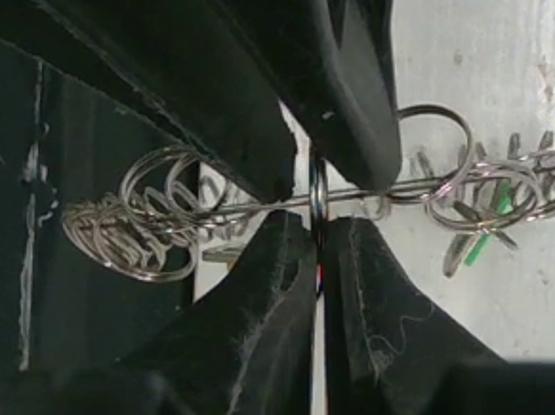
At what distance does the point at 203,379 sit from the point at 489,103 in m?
0.24

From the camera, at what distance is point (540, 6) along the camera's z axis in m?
0.29

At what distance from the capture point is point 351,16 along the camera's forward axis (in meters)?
0.13

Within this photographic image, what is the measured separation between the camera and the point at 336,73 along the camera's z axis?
0.12 metres

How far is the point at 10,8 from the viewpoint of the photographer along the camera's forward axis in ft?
0.35

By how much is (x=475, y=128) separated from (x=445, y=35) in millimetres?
36

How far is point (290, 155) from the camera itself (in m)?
0.15

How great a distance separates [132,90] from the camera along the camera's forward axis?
124 mm

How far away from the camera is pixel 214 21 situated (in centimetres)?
12.2

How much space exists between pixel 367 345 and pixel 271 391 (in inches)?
0.51

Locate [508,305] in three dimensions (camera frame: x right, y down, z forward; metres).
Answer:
(0.084, 0.035, 0.301)

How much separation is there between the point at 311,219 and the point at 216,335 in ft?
0.20

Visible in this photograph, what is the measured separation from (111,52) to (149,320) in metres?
0.23

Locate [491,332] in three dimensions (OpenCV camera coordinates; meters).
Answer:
(0.079, 0.045, 0.303)

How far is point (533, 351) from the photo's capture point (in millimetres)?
301

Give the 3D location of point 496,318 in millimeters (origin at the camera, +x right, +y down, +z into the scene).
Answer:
(80, 40, 302)

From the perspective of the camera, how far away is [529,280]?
0.979 ft
